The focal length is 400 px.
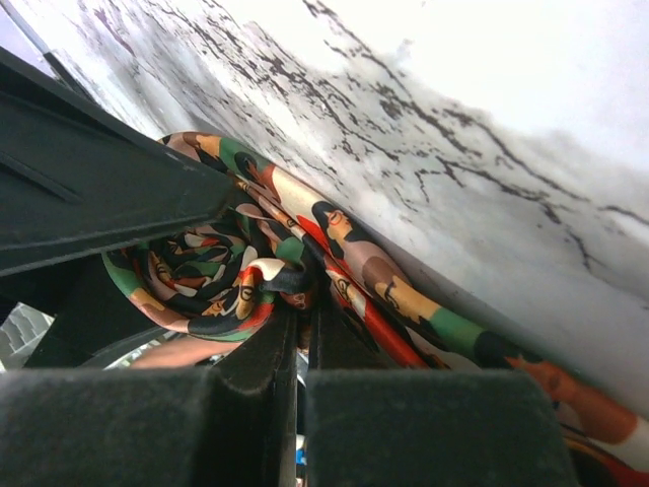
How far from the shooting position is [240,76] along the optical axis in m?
0.085

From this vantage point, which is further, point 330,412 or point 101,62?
point 101,62

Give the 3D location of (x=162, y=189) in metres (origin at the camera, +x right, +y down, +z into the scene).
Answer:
(-0.042, -0.014, 0.101)

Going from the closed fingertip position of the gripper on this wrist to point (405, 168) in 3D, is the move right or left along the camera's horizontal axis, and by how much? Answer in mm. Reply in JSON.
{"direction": "right", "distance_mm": 18}

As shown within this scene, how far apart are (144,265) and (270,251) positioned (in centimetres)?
4.1

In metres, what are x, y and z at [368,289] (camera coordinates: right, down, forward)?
(0.009, 0.010, 0.087)

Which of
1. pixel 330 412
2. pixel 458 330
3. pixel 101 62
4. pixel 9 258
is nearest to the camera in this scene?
pixel 330 412

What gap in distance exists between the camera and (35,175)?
0.300ft

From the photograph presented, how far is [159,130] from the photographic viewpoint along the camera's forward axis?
8.39 inches

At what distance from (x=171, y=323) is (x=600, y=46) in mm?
119

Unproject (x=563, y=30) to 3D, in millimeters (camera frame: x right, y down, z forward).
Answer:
(19, -17, 31)

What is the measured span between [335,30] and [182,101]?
0.333ft

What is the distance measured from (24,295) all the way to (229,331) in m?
0.098

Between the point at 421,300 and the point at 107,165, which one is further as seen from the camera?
the point at 107,165

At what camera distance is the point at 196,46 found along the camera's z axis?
9.3 cm

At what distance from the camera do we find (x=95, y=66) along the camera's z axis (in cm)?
24.6

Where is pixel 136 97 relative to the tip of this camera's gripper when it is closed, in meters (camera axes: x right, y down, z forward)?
(-0.093, -0.096, 0.055)

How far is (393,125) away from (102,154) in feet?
0.261

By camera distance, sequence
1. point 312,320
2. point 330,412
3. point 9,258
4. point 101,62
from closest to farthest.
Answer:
point 330,412 → point 9,258 → point 312,320 → point 101,62

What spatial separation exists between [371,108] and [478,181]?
1.9cm

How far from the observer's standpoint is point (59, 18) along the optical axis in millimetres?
238

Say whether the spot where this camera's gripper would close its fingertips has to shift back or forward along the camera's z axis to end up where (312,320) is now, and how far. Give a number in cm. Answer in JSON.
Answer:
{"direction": "back", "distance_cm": 3.5}

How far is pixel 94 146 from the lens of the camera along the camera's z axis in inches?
3.94

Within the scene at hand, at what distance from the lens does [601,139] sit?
0.034 m

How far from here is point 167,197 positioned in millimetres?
101

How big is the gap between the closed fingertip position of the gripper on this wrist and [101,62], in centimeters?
18.1
